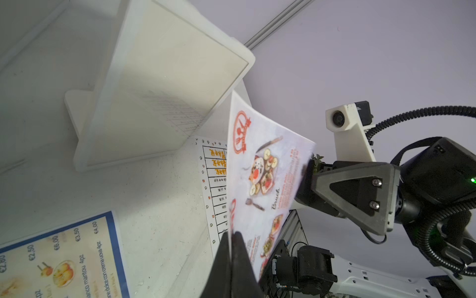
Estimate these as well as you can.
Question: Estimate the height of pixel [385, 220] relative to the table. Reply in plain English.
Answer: Pixel [385, 220] is 0.281 m above the table.

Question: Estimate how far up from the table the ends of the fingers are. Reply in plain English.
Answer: The tool tip's height over the table is 0.208 m.

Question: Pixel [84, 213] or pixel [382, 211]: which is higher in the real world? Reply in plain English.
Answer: Of pixel [84, 213] and pixel [382, 211], pixel [382, 211] is higher.

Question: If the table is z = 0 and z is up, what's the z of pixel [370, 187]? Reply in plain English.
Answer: Measured up from the table, pixel [370, 187] is at 0.279 m.

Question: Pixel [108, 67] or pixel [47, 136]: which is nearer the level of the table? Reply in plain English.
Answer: The one that's lower is pixel [47, 136].

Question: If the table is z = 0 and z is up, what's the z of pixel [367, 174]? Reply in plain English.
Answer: Relative to the table, the height of pixel [367, 174] is 0.280 m.

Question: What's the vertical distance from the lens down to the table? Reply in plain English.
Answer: The lens's height over the table is 0.275 m.

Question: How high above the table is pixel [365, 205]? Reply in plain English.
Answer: Relative to the table, the height of pixel [365, 205] is 0.269 m.

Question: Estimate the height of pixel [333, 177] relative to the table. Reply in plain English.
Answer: Relative to the table, the height of pixel [333, 177] is 0.254 m.

